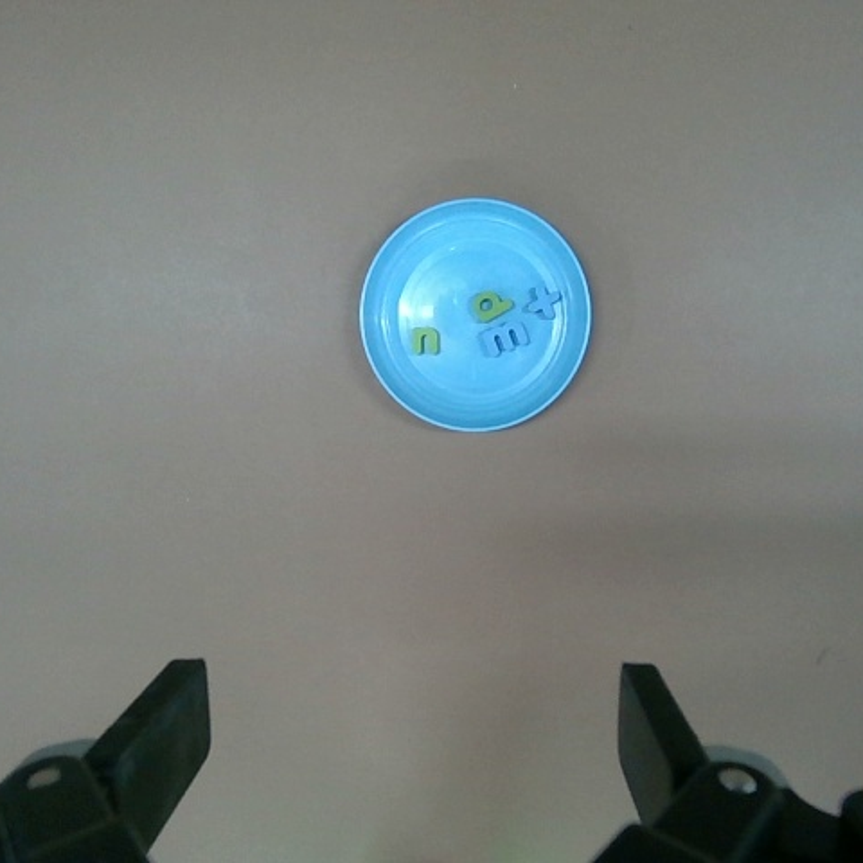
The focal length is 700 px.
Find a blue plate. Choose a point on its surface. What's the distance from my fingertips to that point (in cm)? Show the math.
Where the fingertips would meet: at (413, 702), depth ≈ 16.4 cm
Blue plate: at (477, 301), depth ≈ 61.1 cm
Ahead = object depth - fingertip depth = 61.1 - 16.4 = 44.7 cm
Right of the fingertips ≈ 2.8 cm
Down from the fingertips ≈ -18.3 cm
Total distance = √(ahead² + right² + down²) = √(44.7² + 2.8² + (-18.3)²) = 48.4 cm
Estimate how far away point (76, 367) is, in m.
0.625
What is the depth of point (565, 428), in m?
0.635
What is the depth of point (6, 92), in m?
0.595
